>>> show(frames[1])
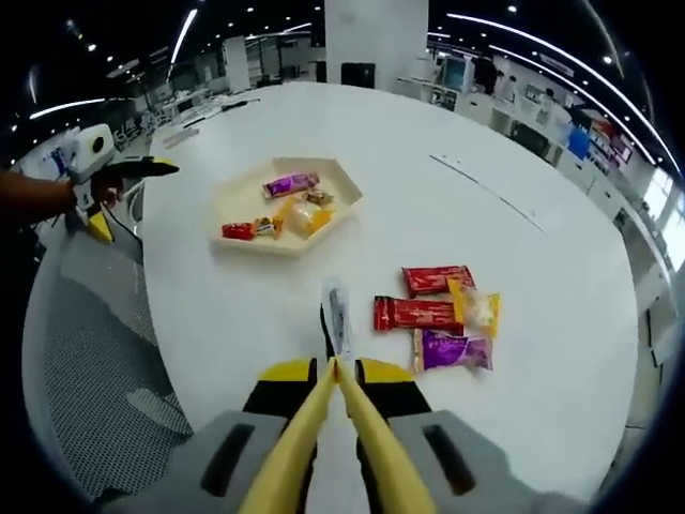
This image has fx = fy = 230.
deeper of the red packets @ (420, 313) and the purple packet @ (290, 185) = The purple packet
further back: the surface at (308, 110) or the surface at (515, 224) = The surface at (308, 110)
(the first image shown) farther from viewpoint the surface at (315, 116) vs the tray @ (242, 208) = The surface at (315, 116)
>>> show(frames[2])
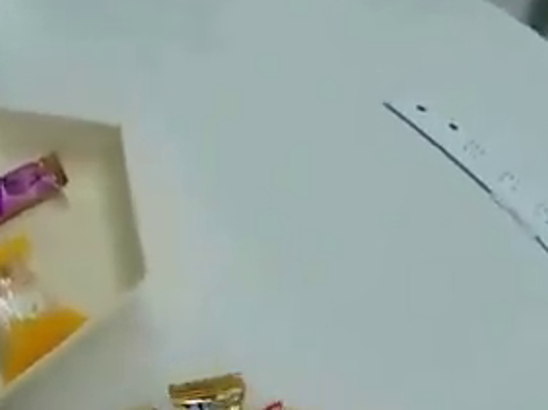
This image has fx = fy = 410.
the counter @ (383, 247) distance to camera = 25.5 cm
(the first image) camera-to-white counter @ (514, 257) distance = 25.5 cm
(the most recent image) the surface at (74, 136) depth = 24.5 cm
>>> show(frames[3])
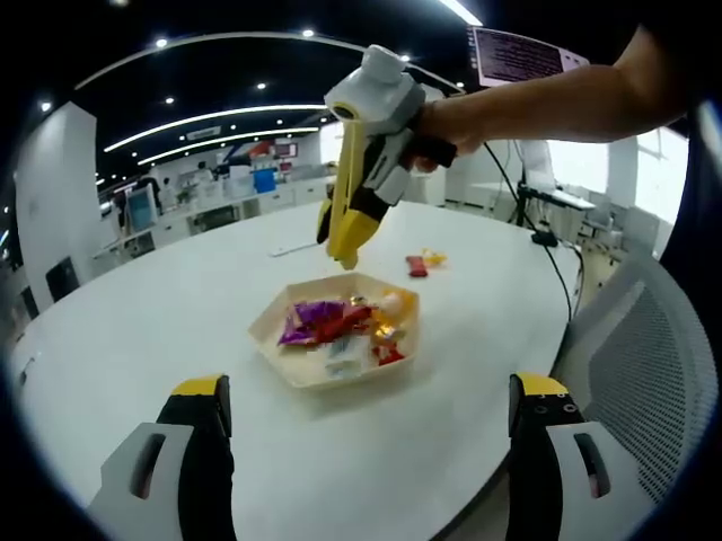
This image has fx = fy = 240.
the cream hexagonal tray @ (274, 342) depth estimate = 27.3 cm
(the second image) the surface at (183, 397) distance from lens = 12.2 cm
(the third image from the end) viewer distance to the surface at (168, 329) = 19.5 cm
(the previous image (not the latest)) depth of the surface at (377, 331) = 21.6 cm
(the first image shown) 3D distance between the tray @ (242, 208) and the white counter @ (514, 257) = 40.9 cm
